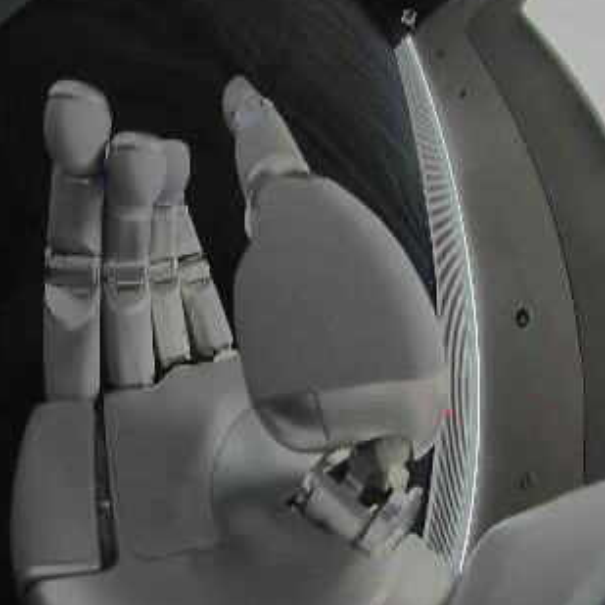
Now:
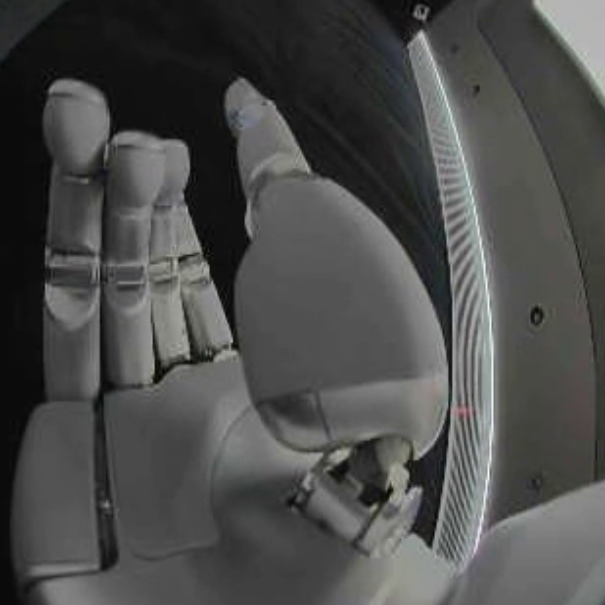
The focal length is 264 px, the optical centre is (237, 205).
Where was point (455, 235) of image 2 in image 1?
[440, 242]
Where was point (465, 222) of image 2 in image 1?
[450, 229]
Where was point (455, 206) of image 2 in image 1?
[440, 213]
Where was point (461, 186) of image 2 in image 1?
[447, 193]
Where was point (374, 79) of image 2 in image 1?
[361, 83]
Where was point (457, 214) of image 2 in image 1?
[442, 221]
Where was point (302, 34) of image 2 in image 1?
[289, 36]
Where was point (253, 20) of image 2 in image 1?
[239, 21]
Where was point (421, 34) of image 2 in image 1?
[409, 38]
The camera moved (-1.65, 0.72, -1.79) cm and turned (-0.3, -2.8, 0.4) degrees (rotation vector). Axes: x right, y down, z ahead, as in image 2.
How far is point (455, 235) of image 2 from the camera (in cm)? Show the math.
Same point in image 1: (440, 242)
Lens distortion: too large to triangulate
Depth ≈ 136.0 cm
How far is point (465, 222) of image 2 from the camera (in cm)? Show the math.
Same point in image 1: (450, 229)
Lens distortion: too large to triangulate
Depth ≈ 132.3 cm
